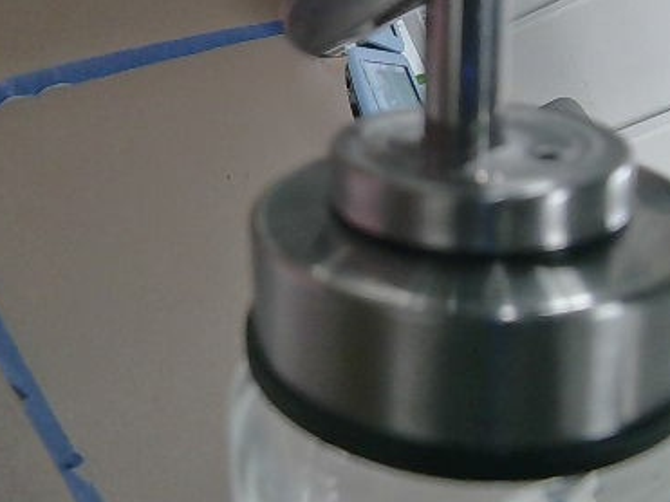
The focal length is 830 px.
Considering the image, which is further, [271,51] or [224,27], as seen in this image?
[271,51]

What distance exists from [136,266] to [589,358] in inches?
9.18

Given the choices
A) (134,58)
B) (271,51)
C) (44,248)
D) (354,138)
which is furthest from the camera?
(271,51)

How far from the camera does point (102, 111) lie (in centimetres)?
37.5

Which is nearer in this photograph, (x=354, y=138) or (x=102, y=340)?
(x=354, y=138)

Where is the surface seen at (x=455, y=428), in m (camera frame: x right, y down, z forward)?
(0.024, 0.035, 0.169)

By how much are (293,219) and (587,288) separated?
0.071m

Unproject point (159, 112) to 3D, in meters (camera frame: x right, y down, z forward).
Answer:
(-0.087, -0.069, 0.415)

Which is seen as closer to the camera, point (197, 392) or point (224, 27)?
point (197, 392)

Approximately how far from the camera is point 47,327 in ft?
1.005

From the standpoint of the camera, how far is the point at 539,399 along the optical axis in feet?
0.553

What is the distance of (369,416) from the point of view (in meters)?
0.173

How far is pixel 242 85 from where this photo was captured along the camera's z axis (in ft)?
1.654

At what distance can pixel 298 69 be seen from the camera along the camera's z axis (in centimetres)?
58.6

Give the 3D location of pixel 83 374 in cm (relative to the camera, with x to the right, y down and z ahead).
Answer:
(-9.1, 4.4, 31.4)

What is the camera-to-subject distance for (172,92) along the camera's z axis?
0.431 metres

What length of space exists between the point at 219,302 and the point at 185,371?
0.048 metres

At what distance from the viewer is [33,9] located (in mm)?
356

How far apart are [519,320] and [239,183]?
0.314 meters

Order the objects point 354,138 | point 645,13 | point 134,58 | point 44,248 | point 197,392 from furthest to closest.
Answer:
point 645,13
point 134,58
point 197,392
point 44,248
point 354,138

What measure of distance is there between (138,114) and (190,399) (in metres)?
0.136

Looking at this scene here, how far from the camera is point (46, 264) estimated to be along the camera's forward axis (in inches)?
12.41
